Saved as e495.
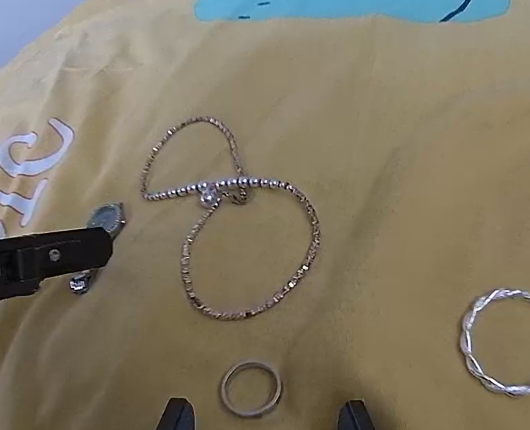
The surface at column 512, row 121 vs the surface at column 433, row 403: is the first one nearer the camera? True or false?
false
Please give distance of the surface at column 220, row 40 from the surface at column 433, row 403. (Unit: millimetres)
303 millimetres
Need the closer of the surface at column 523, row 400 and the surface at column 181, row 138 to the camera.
the surface at column 523, row 400
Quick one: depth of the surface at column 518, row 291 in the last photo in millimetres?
126 millimetres
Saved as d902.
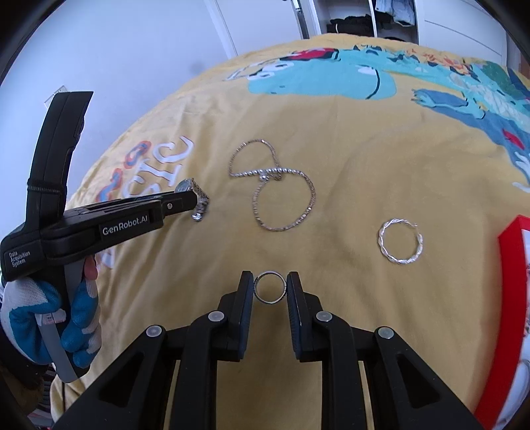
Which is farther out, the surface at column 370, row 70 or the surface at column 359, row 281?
the surface at column 370, row 70
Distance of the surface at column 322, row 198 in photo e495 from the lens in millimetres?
178 millimetres
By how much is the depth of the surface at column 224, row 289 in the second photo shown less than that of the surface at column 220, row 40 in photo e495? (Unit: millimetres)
169 millimetres
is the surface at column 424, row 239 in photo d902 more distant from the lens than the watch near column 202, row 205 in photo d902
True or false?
false
